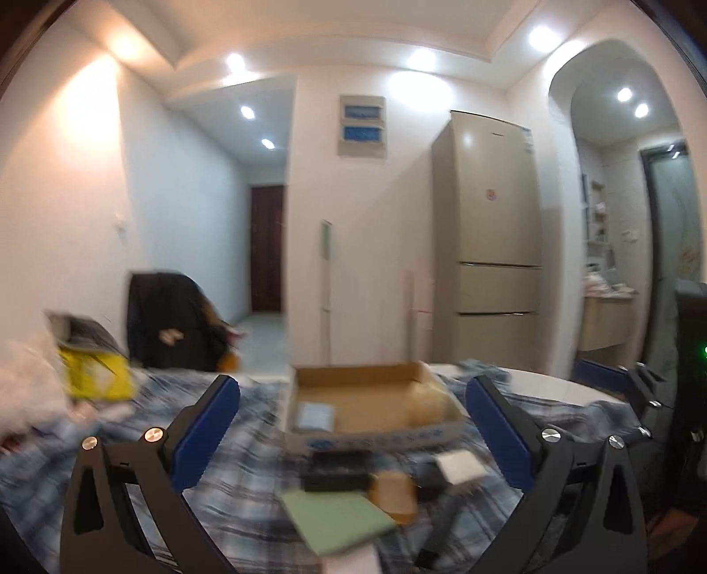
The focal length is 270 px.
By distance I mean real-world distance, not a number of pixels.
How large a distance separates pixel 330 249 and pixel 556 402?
5.000 feet

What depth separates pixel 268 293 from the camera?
14.129ft

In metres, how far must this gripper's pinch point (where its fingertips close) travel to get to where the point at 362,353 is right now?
1.660

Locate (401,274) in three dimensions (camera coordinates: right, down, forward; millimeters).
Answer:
(303, -149, 1711)

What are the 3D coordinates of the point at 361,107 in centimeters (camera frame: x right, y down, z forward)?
(5.4, -131.3, 154.0)

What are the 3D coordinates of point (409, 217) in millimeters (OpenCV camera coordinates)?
(362, -522, 1666)

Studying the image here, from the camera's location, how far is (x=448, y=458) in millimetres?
252

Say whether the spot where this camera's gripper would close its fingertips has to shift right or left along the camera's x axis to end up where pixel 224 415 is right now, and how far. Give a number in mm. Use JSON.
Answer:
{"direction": "left", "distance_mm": 50}

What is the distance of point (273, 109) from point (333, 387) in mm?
2729

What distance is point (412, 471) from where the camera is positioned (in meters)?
0.262

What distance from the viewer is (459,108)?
5.085 ft

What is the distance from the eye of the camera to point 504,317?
4.145ft

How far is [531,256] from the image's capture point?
3.992ft

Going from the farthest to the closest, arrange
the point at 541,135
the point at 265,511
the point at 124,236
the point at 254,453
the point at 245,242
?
1. the point at 245,242
2. the point at 124,236
3. the point at 541,135
4. the point at 254,453
5. the point at 265,511

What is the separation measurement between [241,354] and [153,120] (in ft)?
7.996

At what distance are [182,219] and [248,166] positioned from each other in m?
2.165

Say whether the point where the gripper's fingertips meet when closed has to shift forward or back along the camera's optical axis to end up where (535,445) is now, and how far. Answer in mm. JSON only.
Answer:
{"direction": "back", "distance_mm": 72}

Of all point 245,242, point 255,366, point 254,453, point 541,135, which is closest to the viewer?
point 254,453

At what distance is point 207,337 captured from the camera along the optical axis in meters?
1.308

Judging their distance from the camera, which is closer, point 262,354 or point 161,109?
point 161,109

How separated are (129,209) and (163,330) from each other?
1.101 m

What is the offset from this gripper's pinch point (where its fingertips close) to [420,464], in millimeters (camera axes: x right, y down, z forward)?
(70, 140, 112)

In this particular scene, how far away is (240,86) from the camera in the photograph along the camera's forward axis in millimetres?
1546

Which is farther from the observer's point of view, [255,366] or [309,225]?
[255,366]

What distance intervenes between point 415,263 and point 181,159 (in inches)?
95.43

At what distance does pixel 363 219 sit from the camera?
1666 millimetres
